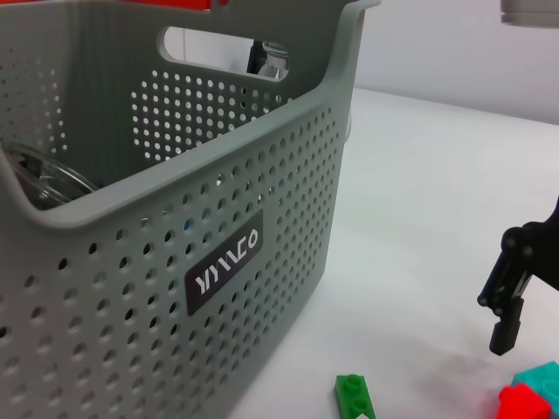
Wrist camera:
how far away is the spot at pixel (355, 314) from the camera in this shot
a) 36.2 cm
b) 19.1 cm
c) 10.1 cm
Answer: a
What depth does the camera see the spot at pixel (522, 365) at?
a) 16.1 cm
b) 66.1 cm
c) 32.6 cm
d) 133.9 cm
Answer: c
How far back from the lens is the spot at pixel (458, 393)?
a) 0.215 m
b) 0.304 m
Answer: b
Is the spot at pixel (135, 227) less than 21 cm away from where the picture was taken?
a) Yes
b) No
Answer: a
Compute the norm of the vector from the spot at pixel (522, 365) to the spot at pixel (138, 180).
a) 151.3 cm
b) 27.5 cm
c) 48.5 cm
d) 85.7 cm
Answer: b
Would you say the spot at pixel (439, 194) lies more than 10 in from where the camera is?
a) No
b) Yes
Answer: b
